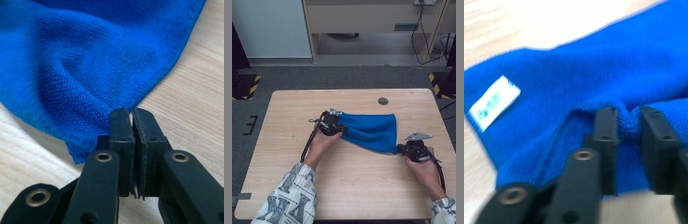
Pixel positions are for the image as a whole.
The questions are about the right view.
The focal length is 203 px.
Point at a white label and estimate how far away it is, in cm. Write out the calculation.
Location: (494, 101)
Edge pixels: (475, 120), (512, 83)
Size in pixels = sqrt((512 - 475)^2 + (120 - 83)^2) = 52 px
Actual size: about 3.4 cm
Distance from the camera = focal length * actual size / size in pixels = 203 * 3.4 / 52 = 13.3 cm
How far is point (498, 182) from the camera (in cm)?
9.9
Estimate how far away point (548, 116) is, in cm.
13.3
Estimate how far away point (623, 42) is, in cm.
18.0
